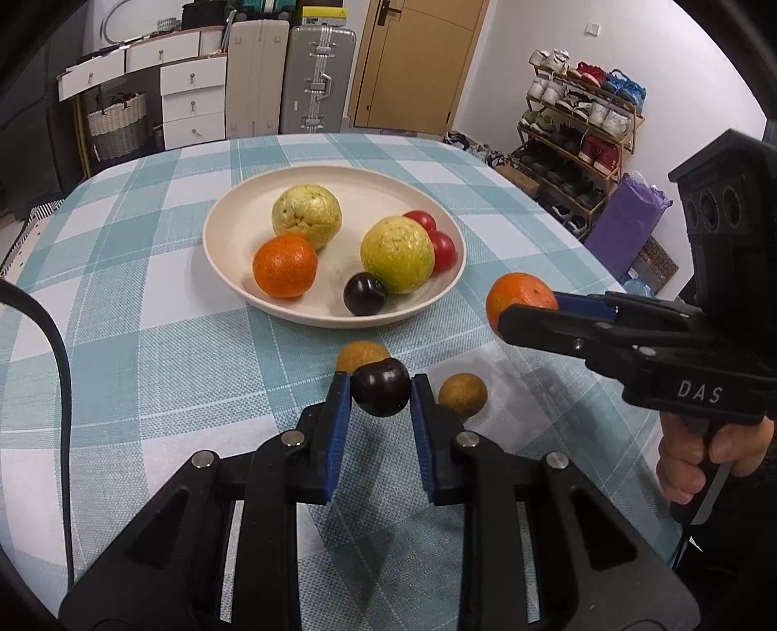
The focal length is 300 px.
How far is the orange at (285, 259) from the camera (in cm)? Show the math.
Real size: about 3.8 cm
Edges: (285, 234), (285, 298)
Size in the image = 298 - 234 = 64 px
Depth = focal length * real size / size in the image = 300 * 3.8 / 64 = 17.8 cm
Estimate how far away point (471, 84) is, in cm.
194.5
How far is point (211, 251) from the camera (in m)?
0.169
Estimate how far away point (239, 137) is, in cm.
129.6
